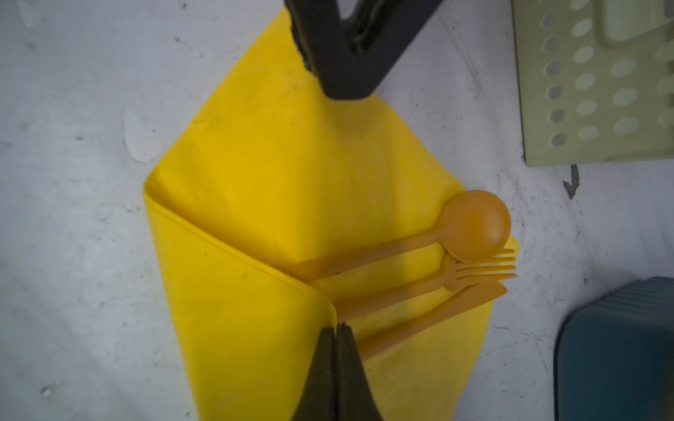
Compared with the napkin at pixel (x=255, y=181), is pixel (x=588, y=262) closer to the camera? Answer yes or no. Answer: No
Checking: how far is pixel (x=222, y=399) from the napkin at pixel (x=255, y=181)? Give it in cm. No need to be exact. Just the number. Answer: 8
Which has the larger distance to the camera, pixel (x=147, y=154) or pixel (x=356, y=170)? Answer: pixel (x=356, y=170)
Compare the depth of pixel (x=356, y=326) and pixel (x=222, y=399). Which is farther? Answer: pixel (x=356, y=326)
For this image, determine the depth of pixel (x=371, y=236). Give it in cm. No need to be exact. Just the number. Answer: 12
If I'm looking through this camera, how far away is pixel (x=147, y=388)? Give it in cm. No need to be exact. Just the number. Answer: 9
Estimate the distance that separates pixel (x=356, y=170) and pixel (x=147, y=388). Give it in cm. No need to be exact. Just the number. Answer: 12
